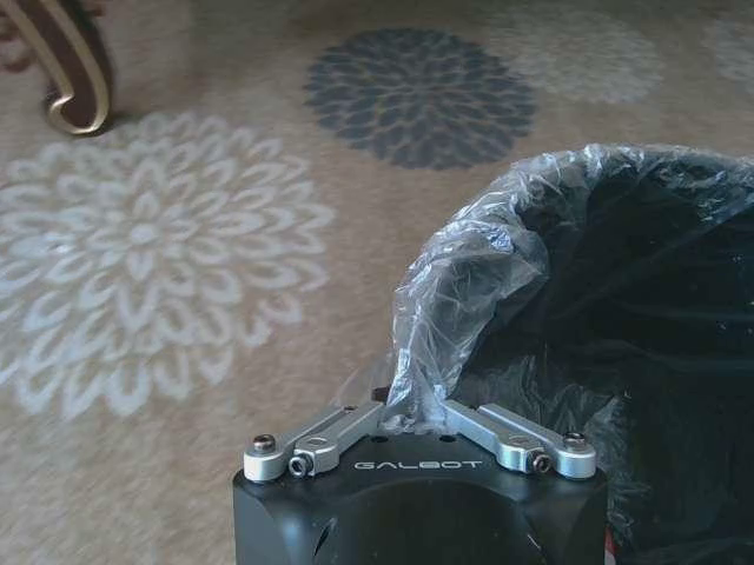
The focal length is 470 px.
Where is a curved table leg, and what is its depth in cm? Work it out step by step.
Location: (73, 71)
Endpoints: (42, 70), (101, 43)
Apparent span = sqrt((101 - 42)^2 + (70 - 43)^2) = 65 px
Physical span ≈ 7.8 cm
Depth = focal length * physical span / apparent span = 470 * 7.8 / 65 = 56.4 cm
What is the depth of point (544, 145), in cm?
70.5
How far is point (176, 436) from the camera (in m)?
0.432
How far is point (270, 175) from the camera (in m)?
0.622
